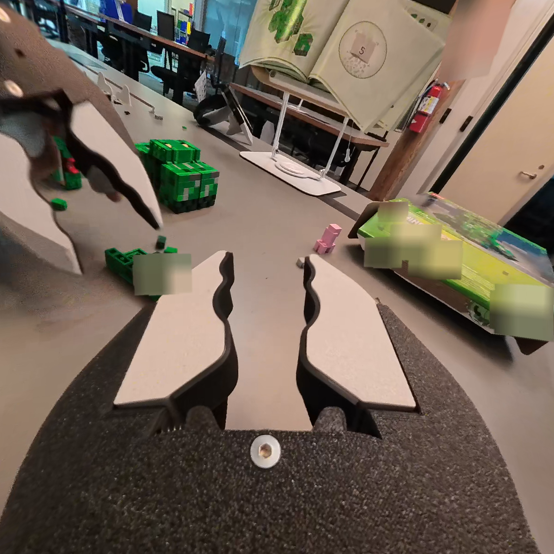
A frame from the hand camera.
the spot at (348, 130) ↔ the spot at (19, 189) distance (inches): 83.8
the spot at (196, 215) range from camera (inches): 12.8
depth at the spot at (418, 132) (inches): 81.7
